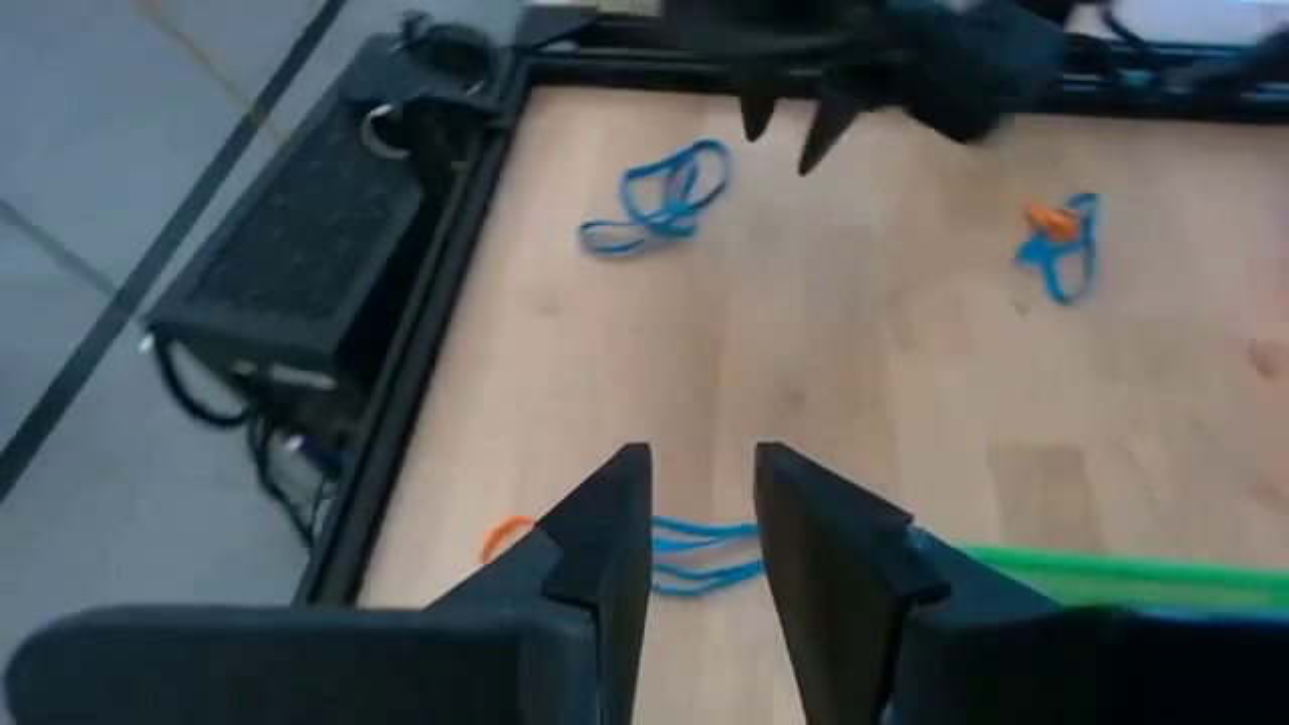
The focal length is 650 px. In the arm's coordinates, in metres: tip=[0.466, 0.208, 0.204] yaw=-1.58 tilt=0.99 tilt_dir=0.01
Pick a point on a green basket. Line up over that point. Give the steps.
Green basket: pixel (1076, 576)
Spot straight below the gripper: (691, 704)
Error right in the image: about 0.151 m
Error up in the image: about 0.035 m
Image right, in the arm's axes = (cos(yaw), sin(yaw)) = (cos(-1.58), sin(-1.58)) = (-0.009, -1.000)
Image up, in the arm's axes = (-sin(yaw), cos(yaw)) = (1.000, -0.009)
Move = error right * image right + error up * image up = 0.151 * (-0.009, -1.000) + 0.035 * (1.000, -0.009) = (0.034, -0.151) m
Goal = tip + move = (0.466, 0.208) + (0.034, -0.151) = (0.500, 0.057) m
Distance to move = sqrt(0.034^2 + (-0.151)^2) = 0.155 m
Lined up before moving (within 0.02 m)? 0.155 >= 0.02, so no
